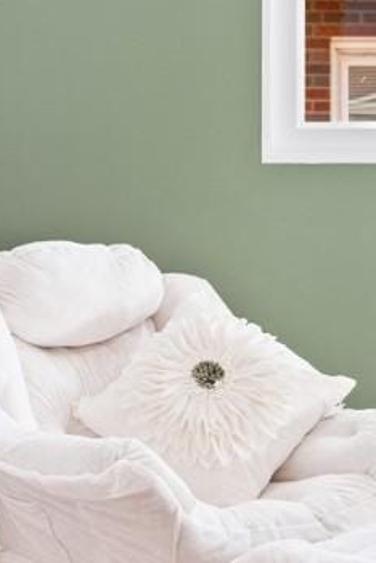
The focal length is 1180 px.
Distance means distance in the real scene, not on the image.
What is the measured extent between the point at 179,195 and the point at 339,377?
0.68 meters

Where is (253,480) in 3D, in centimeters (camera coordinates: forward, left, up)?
(259, -14, -44)

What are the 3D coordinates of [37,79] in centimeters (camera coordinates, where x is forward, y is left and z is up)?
(317, 40, 54)

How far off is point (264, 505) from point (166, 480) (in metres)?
0.28

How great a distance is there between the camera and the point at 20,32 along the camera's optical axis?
317 centimetres

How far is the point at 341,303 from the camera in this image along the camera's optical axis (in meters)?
3.15

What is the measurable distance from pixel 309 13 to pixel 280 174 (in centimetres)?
47

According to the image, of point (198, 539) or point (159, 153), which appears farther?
point (159, 153)

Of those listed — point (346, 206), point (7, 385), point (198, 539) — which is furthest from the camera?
point (346, 206)

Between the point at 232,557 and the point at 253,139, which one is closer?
the point at 232,557

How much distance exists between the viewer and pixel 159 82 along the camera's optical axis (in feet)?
10.4

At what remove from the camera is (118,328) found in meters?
2.85

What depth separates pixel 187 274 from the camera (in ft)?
10.3

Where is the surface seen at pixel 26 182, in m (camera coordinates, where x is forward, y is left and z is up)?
(3.17, 0.43, 0.27)

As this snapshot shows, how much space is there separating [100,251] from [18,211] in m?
0.40

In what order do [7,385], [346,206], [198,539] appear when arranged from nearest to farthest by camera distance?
[198,539] < [7,385] < [346,206]

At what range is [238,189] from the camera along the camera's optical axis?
315cm

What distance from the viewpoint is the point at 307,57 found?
10.6 feet

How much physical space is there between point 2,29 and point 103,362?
970 mm

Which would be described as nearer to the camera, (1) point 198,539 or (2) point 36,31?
(1) point 198,539

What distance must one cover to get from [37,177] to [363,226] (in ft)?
2.90

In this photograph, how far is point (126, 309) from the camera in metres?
2.84

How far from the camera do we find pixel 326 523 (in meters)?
2.34
